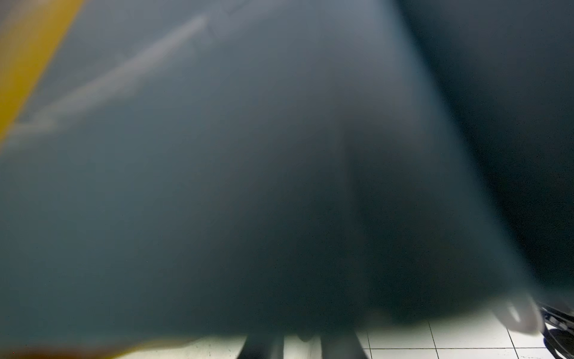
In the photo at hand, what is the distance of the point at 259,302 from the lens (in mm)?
84

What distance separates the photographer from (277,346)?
7.7cm

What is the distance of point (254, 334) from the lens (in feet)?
0.214

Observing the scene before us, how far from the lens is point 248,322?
0.268ft

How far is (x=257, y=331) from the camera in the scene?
0.218 feet

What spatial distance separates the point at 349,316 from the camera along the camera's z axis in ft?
0.268
